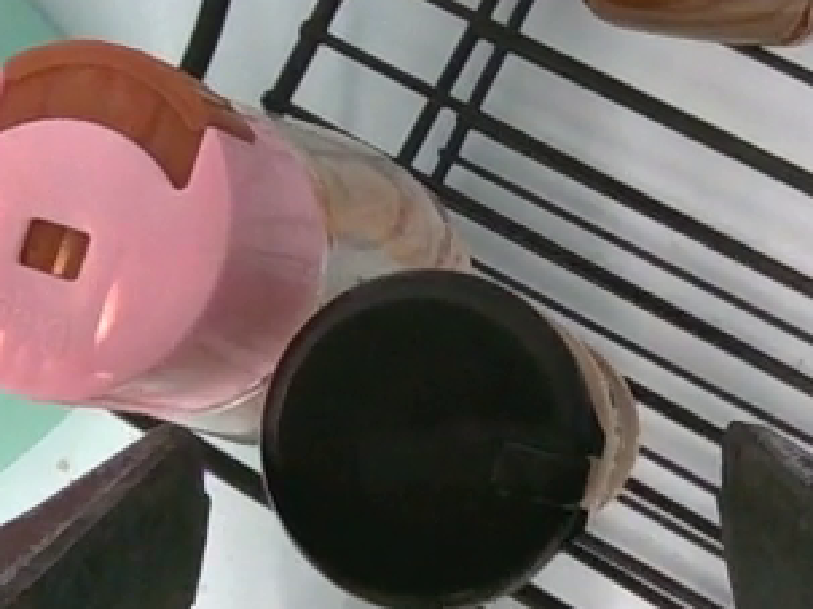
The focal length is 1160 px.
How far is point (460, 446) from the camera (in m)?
0.134
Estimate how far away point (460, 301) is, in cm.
13.7
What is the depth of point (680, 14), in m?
0.222
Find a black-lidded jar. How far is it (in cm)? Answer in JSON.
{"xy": [444, 444], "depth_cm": 13.5}
